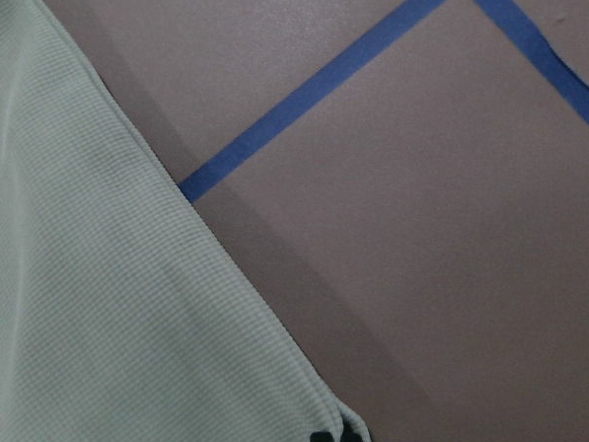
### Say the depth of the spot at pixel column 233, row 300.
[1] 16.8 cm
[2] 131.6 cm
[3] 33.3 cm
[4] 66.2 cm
1

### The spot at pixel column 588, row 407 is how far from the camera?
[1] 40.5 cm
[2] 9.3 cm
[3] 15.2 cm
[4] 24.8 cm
3

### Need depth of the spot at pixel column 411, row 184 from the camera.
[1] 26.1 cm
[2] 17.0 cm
2

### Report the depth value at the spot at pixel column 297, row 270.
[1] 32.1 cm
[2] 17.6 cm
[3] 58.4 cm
2

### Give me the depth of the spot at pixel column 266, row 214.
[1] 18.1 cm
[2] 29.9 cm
1

